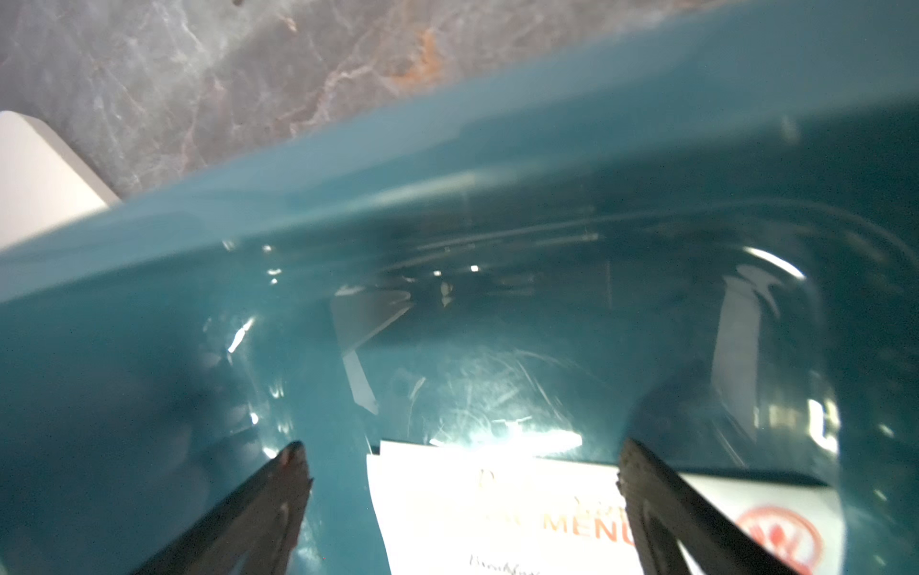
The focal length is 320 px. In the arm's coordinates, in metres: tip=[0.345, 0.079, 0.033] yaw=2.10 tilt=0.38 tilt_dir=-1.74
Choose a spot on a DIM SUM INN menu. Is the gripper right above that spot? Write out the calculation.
DIM SUM INN menu: pixel (474, 513)
Going straight down, the gripper lands at: (480, 421)
Error right in the image ≈ -0.002 m
Error up in the image ≈ -0.038 m
Image right, in the arm's axes = (cos(yaw), sin(yaw)) = (cos(2.10), sin(2.10)) = (-0.505, 0.863)
Image up, in the arm's axes = (-sin(yaw), cos(yaw)) = (-0.863, -0.505)
Move = error right × image right + error up × image up = -0.002 × (-0.505, 0.863) + (-0.038) × (-0.863, -0.505) = (0.034, 0.017) m
Goal = tip + move = (0.345, 0.079) + (0.034, 0.017) = (0.379, 0.096) m
Distance to move = √(0.034² + 0.017²) = 0.038 m
Lined up (within 0.02 m)? 0.038 ≥ 0.02, so no
